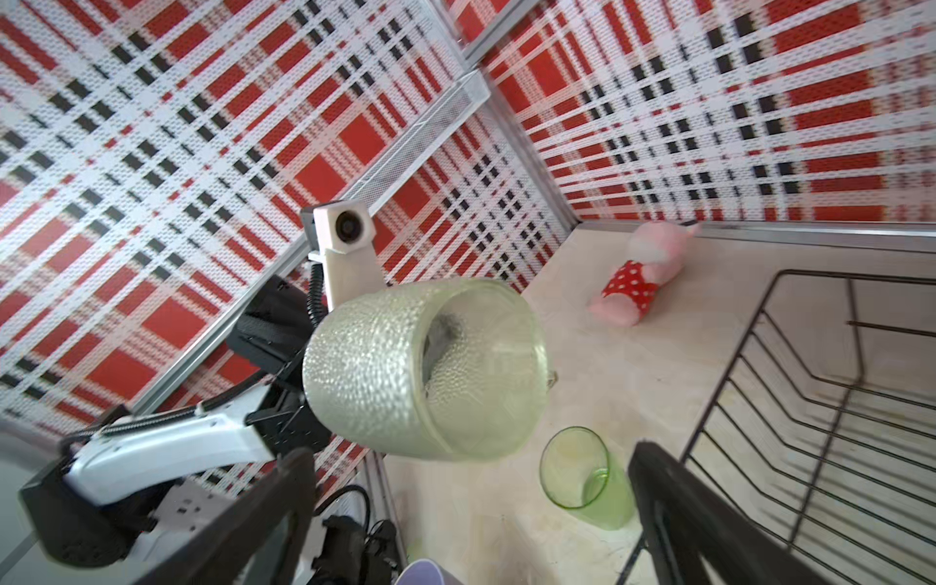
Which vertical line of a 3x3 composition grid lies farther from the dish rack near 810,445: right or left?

left

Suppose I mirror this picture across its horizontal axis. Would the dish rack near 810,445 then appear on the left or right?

right

